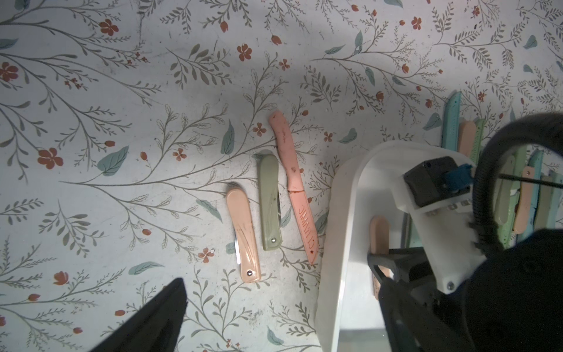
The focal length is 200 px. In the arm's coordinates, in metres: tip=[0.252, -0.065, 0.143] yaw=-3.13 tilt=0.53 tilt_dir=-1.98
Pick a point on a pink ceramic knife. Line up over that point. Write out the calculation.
Pink ceramic knife: at (278, 122)
Going straight down, the gripper lands at: (254, 225)
Offset right in the image ≈ 0.026 m
Offset up in the image ≈ 0.106 m
Image right, in the arm's axes = (cos(yaw), sin(yaw)) = (cos(-3.13), sin(-3.13)) = (-1.000, -0.012)
Image up, in the arm's axes = (-sin(yaw), cos(yaw)) = (0.012, -1.000)
Move = offset right * image right + offset up * image up = 0.026 * (-1.000, -0.012) + 0.106 * (0.012, -1.000) = (-0.025, -0.106) m
Goal = tip + move = (0.252, -0.065) + (-0.025, -0.106) = (0.227, -0.171) m
Distance to move = sqrt((-0.025)^2 + (-0.106)^2) = 0.109 m
Lined up before the move (within 0.02 m)? 0.109 >= 0.02, so no
